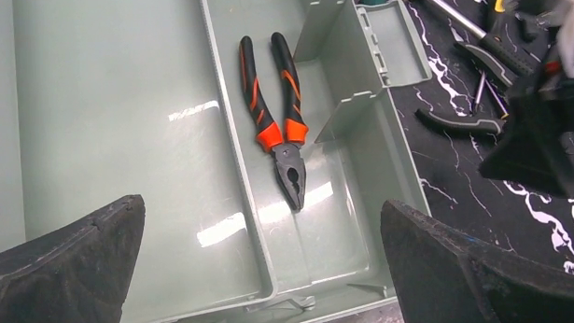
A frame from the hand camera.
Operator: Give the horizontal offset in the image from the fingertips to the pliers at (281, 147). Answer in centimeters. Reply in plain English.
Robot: Lining my fingers up with the pliers at (281, 147) takes a sideways move of 1.7 cm right.
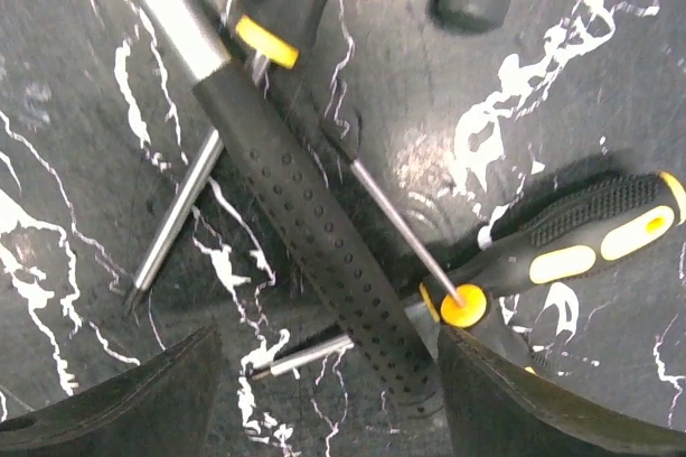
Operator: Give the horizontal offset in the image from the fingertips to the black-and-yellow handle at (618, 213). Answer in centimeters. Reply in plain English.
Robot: Lining my fingers up with the black-and-yellow handle at (618, 213) takes a sideways move of 8.7 cm right.
